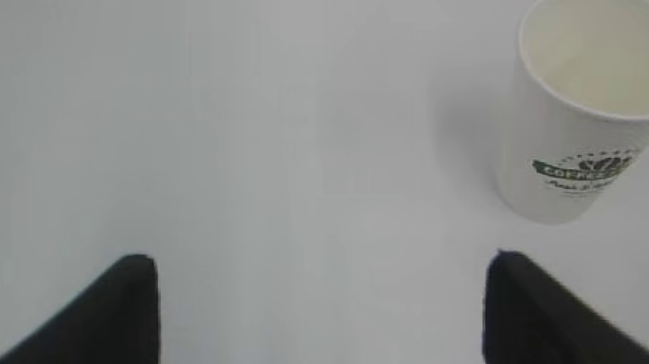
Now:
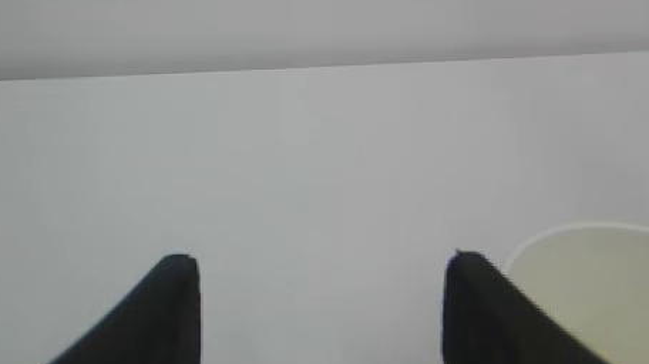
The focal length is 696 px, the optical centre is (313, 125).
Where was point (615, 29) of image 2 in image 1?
out of view
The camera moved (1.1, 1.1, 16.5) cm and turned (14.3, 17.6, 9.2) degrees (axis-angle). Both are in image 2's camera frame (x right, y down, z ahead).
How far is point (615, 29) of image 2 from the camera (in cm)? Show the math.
In image 1: out of view, so can't triangulate
Depth by eye ≈ 63.3 cm
